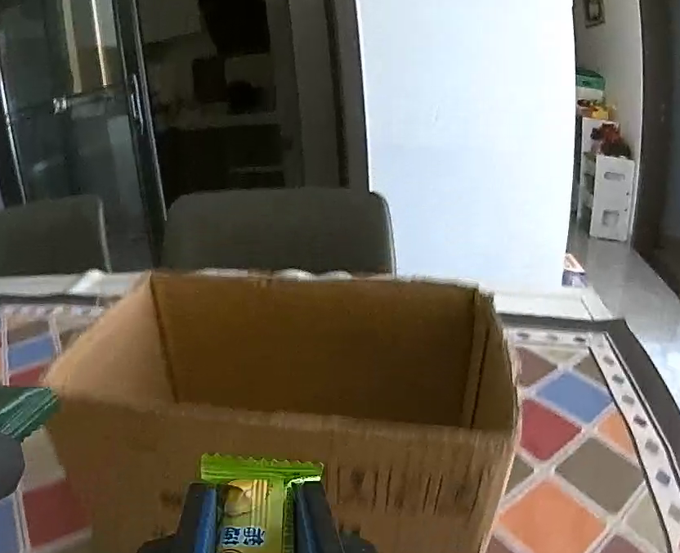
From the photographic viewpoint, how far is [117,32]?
1.447 m

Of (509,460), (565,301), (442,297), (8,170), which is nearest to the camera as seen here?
(509,460)

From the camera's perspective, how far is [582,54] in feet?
12.326

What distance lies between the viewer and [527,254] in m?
1.447

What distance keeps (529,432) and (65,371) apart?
0.363m

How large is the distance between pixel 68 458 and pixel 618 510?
380 millimetres

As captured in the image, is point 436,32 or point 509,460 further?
point 436,32

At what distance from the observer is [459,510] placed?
0.638 feet

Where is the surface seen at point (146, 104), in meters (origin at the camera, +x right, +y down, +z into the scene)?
(-0.616, -0.598, 1.537)

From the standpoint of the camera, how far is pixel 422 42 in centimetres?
126.4

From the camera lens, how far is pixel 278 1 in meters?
1.489

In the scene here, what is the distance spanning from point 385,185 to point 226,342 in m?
1.143

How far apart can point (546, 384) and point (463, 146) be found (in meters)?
1.017

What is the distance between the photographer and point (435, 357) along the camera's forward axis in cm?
33.1

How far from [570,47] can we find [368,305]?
1.271m

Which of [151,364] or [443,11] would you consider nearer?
[151,364]

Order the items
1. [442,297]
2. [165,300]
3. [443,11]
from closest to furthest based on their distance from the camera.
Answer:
[442,297]
[165,300]
[443,11]

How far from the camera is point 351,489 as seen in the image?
200 mm

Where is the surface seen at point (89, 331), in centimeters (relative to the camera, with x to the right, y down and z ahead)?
(-14.4, 2.9, 26.5)

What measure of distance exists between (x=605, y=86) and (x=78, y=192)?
3728 mm

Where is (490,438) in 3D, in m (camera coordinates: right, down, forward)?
(0.060, 0.059, 0.181)

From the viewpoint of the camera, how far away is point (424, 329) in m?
0.325
